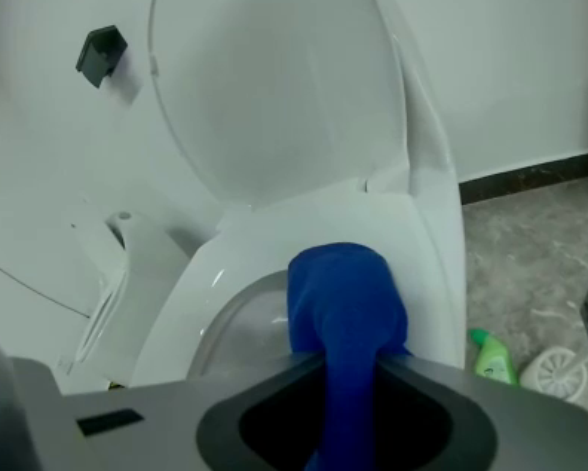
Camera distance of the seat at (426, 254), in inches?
4.6in
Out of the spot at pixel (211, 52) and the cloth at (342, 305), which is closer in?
the cloth at (342, 305)
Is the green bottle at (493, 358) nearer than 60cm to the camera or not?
yes
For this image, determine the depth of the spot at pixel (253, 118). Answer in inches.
10.9in
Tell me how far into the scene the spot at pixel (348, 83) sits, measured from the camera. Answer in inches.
7.9in
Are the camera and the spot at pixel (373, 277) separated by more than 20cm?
no
